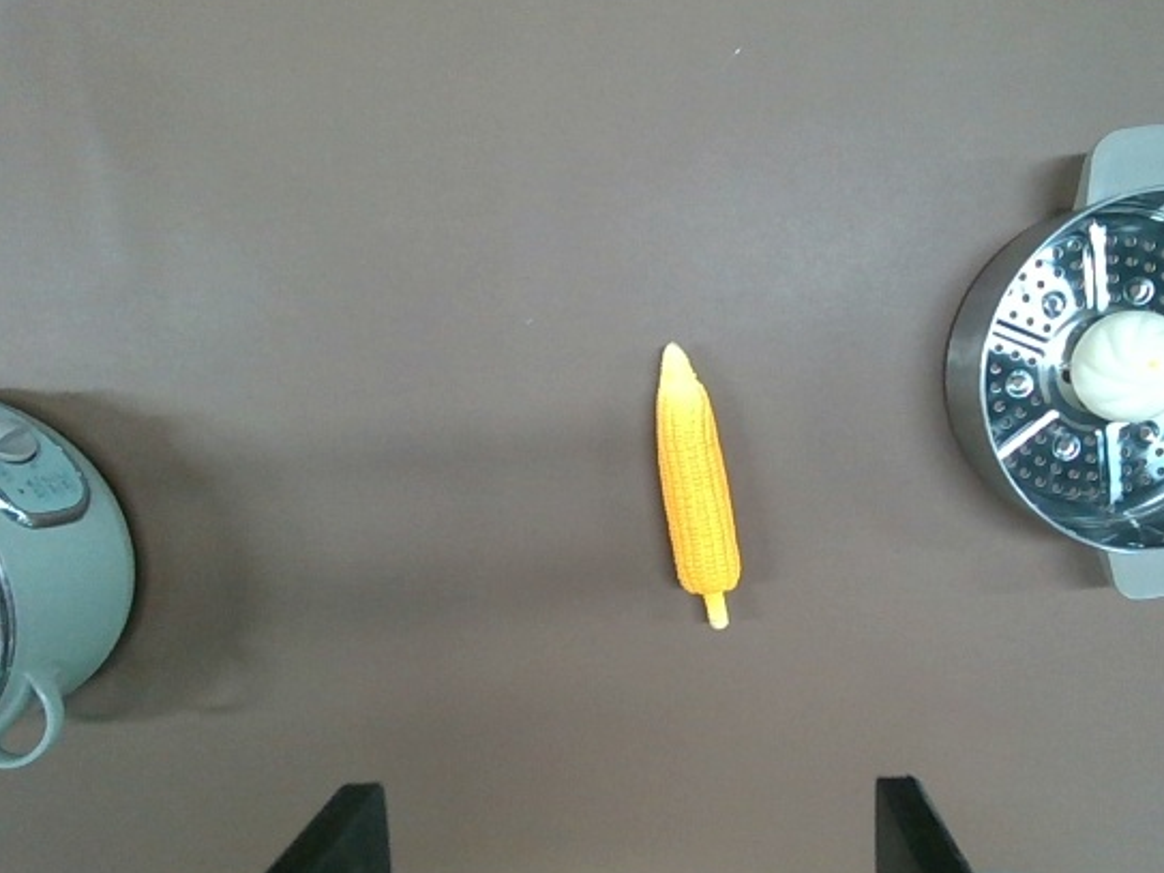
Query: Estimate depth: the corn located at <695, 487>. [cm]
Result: Maybe 58.0cm.
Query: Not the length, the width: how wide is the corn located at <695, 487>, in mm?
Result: Around 44mm across.
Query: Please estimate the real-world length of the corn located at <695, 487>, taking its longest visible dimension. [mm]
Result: 213mm end to end.
